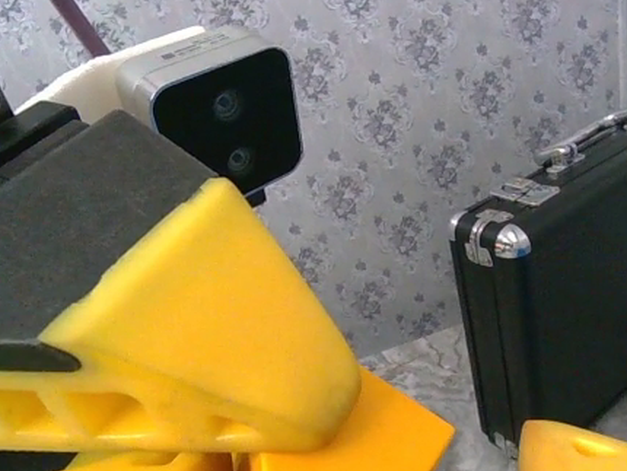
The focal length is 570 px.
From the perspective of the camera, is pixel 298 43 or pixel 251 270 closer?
pixel 251 270

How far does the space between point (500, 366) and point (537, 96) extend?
0.34m

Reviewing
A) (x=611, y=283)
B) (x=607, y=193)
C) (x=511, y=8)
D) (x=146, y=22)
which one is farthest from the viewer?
(x=511, y=8)

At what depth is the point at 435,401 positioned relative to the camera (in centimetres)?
52.1

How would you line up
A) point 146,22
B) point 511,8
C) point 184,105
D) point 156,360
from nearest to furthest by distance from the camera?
point 156,360, point 184,105, point 146,22, point 511,8

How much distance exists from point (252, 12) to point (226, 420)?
497 mm

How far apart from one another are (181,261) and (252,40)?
3.75 inches

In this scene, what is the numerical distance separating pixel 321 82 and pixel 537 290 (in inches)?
12.02

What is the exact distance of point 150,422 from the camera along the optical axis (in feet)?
0.26

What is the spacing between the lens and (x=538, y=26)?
56.5cm

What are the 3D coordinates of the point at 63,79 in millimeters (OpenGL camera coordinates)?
(-62, 39, -149)

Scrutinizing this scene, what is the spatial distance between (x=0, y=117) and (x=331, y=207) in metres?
0.49

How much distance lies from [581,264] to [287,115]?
0.901 feet

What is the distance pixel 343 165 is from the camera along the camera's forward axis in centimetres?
58.5

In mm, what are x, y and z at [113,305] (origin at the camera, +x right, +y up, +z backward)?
(-24, -8, -71)

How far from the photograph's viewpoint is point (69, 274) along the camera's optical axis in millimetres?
76

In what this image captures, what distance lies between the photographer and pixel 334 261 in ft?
2.05

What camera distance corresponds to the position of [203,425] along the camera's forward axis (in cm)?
7.5

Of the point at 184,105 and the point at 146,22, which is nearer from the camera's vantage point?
the point at 184,105

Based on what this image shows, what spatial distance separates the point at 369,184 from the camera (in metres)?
0.60

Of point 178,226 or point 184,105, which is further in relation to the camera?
point 184,105

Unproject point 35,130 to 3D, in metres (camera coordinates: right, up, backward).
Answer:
(-0.054, 0.021, -0.117)

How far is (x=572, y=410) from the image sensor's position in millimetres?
404
